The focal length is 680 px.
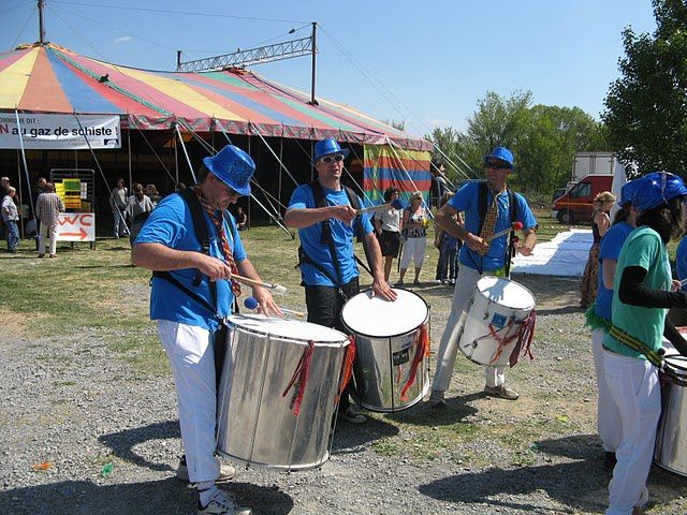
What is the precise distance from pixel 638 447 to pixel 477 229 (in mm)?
2320

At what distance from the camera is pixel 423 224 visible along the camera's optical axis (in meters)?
12.1

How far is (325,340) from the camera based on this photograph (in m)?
3.39

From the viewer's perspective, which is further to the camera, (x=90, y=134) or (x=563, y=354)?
(x=90, y=134)

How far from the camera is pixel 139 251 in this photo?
126 inches

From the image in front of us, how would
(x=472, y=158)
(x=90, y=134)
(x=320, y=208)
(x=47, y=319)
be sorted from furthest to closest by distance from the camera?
(x=472, y=158)
(x=90, y=134)
(x=47, y=319)
(x=320, y=208)

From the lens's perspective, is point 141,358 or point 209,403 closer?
point 209,403

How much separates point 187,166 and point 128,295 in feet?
51.9

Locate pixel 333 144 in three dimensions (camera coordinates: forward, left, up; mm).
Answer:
(4699, 71, 784)

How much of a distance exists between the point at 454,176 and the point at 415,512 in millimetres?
45256

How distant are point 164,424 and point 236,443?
70.5 inches

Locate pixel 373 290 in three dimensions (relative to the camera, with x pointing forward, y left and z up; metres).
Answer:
(4.80, -0.21, -0.23)

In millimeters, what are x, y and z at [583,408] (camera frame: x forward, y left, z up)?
(5547, -1960, -1232)

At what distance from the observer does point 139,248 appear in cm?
321

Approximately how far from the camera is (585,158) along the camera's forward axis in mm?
35250

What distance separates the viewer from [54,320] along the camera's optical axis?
27.7 feet

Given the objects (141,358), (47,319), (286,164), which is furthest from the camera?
(286,164)

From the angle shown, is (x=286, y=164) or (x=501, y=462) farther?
(x=286, y=164)

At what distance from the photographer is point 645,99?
484 inches

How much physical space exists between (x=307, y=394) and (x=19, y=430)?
262cm

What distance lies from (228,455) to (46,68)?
729 inches

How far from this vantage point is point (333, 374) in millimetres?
3459

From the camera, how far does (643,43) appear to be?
488 inches
